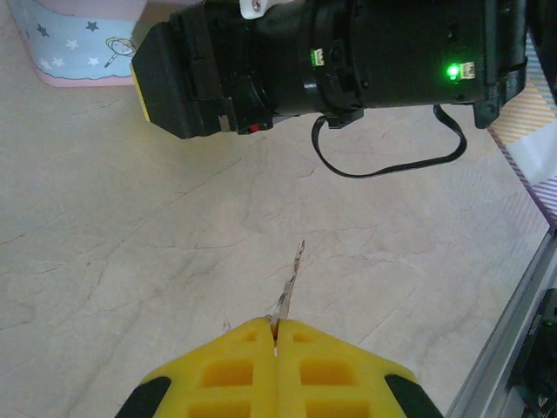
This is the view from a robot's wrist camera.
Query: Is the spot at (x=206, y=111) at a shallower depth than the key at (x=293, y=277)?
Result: yep
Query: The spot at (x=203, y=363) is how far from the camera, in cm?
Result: 6.8
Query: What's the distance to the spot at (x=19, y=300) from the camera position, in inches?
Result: 6.6
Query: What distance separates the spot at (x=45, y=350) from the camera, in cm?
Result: 16.5
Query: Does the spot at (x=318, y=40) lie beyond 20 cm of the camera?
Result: nope
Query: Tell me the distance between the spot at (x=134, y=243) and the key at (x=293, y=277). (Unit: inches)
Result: 4.4
